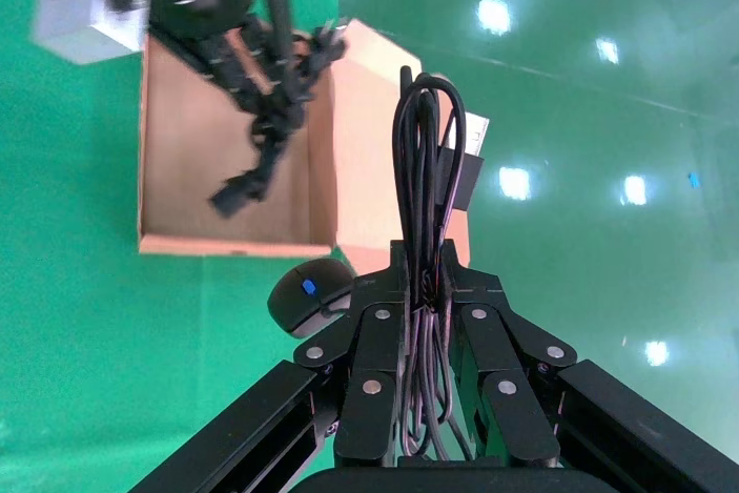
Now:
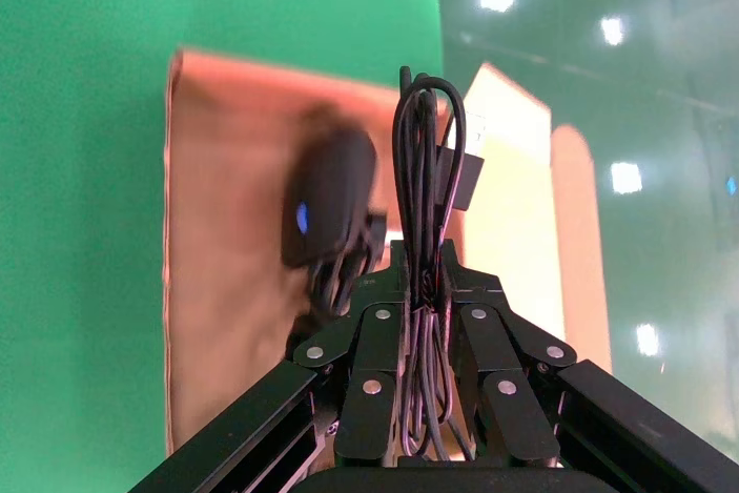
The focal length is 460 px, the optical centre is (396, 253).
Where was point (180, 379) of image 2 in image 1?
[154, 188]
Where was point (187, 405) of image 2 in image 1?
[158, 203]
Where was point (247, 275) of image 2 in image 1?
[198, 138]
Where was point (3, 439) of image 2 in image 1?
[58, 199]
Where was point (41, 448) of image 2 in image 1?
[76, 208]
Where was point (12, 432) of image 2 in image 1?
[62, 196]
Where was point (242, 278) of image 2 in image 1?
[195, 139]
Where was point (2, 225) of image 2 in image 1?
[61, 91]
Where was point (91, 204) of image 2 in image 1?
[108, 87]
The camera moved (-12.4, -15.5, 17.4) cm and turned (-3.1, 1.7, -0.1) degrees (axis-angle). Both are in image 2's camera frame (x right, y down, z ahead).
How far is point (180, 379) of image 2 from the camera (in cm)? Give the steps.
Same point in image 1: (154, 188)
Lens distortion: small
Corrected for the turn = (154, 188) rotated by (3.1, -1.7, 0.1) degrees = (134, 161)
Shift in y = 161 − 379 = -218 px
Pixels from centre = 161 − 253 = -92 px
Depth = (focal length × move down − pixels from centre × move ahead) ÷ shift = (460 × (-15.5) − (-92) × 17.4) ÷ (-218) = (-7130 − (-1600.8)) ÷ (-218) = -5529.2 ÷ (-218) = 25.4 cm
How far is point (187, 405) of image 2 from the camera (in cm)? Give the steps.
Same point in image 1: (158, 203)
Lens distortion: small
Corrected for the turn = (158, 203) rotated by (3.1, -1.7, 0.1) degrees = (139, 176)
Shift in y = 176 − 405 = -229 px
Pixels from centre = 176 − 253 = -77 px
Depth = (focal length × move down − pixels from centre × move ahead) ÷ shift = (460 × (-15.5) − (-77) × 17.4) ÷ (-229) = (-7130 − (-1339.8)) ÷ (-229) = -5790.2 ÷ (-229) = 25.3 cm
